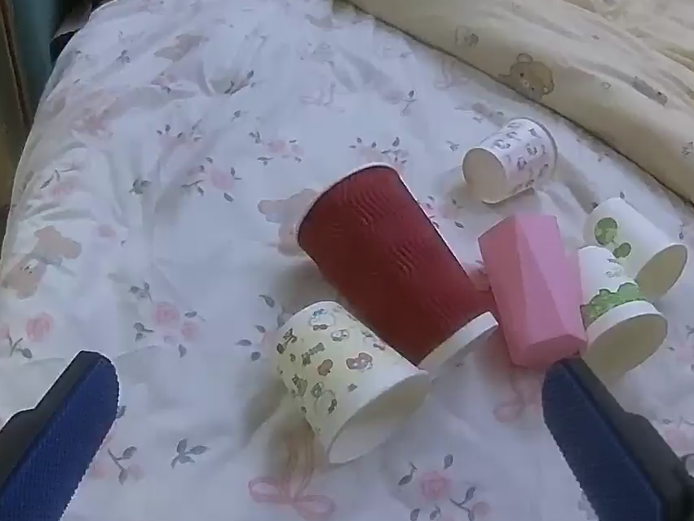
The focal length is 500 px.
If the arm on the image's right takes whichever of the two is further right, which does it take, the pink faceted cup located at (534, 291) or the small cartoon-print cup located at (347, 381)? the pink faceted cup
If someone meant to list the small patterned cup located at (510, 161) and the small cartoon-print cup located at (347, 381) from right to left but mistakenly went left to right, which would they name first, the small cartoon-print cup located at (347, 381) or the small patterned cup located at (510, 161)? the small cartoon-print cup
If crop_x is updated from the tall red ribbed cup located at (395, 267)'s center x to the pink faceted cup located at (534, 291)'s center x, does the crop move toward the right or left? right
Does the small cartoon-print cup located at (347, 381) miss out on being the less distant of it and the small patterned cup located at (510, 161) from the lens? no
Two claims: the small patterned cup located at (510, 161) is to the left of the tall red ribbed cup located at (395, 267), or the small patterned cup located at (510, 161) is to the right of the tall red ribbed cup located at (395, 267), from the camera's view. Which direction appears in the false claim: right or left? left
